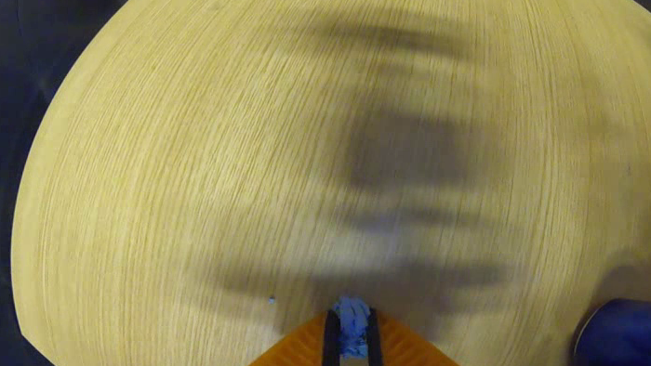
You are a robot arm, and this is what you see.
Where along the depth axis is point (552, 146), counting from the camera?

About 15.6 cm.

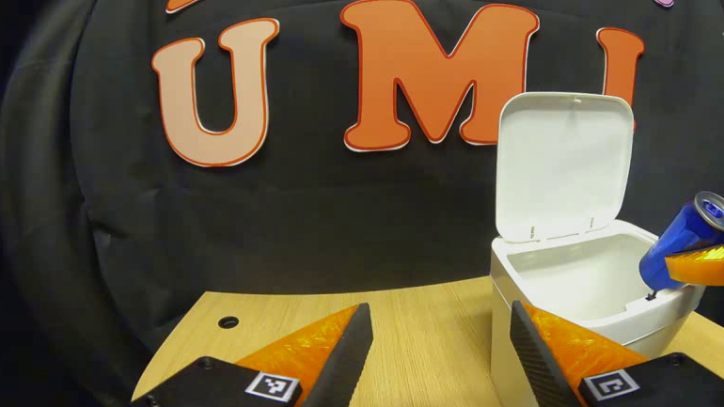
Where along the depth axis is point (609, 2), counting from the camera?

About 33.8 cm.

